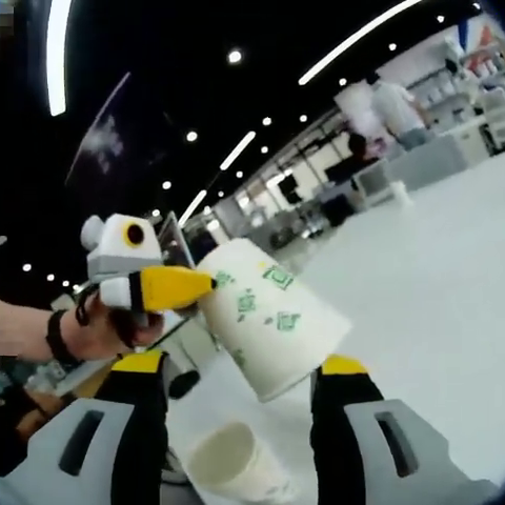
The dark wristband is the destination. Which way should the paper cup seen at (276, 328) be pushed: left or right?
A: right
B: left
B: left
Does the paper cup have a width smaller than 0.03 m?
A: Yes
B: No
B: No
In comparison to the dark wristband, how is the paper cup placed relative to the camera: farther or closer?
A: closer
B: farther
A: closer
